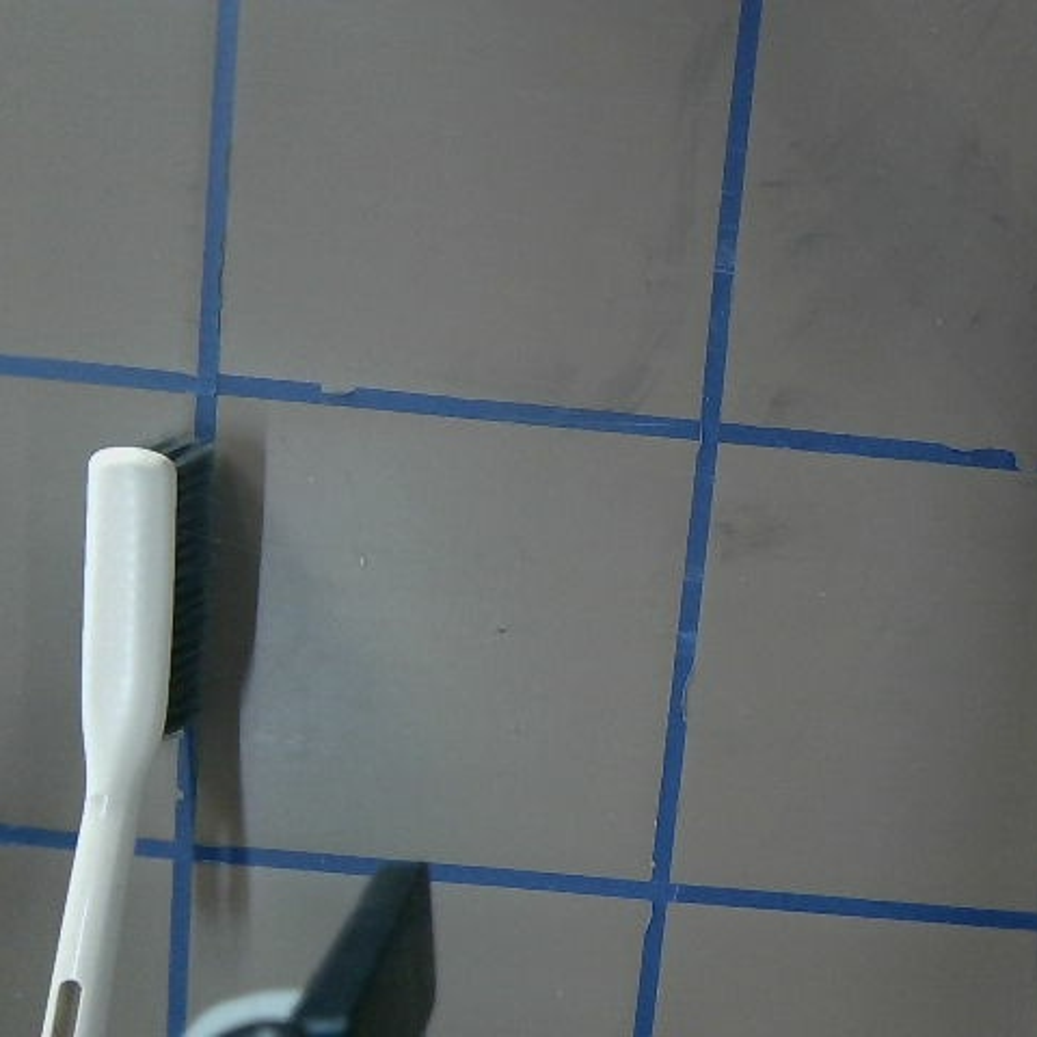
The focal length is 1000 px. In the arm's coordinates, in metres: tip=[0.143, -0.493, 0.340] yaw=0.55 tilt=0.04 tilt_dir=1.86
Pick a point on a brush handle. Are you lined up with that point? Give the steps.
Brush handle: pixel (130, 485)
Where the gripper would land: (677, 597)
Offset right in the picture ≈ -0.238 m
Offset up in the picture ≈ 0.064 m
Picture right, in the arm's axes = (cos(yaw), sin(yaw)) = (cos(0.55), sin(0.55)) = (0.853, 0.523)
Picture up, in the arm's axes = (-sin(yaw), cos(yaw)) = (-0.523, 0.853)
Move = offset right · picture right + offset up · picture up = -0.238 · (0.853, 0.523) + 0.064 · (-0.523, 0.853) = (-0.236, -0.070) m
Target = tip + move = (0.143, -0.493) + (-0.236, -0.070) = (-0.093, -0.563) m
Length of the move = √((-0.236)² + (-0.070)²) = 0.246 m
Lined up (within 0.02 m)? 0.246 ≥ 0.02, so no
